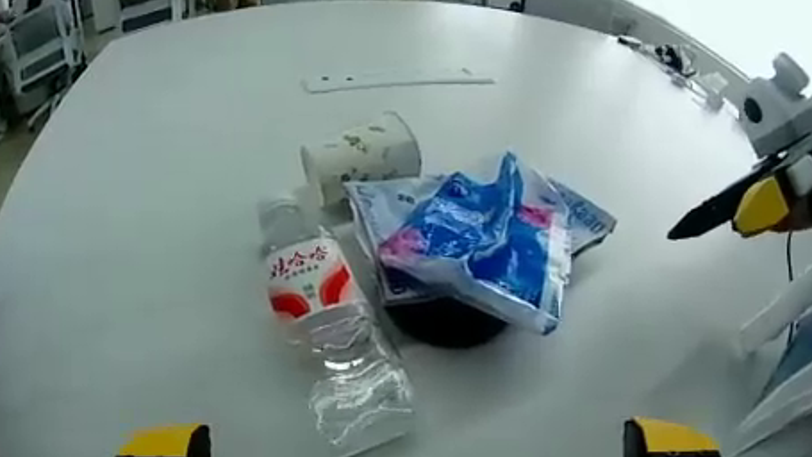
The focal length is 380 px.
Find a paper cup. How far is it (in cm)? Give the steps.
Location: (379, 149)
Endpoints: (308, 176), (414, 139)
Size in pixels = sqrt((414 - 308)^2 + (176 - 139)^2) = 112 px
Real size: about 8.6 cm
Depth = focal length * real size / size in pixels = 380 * 8.6 / 112 = 29.2 cm
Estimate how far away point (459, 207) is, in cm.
26.8
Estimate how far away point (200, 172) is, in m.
0.32
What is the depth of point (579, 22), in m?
1.45
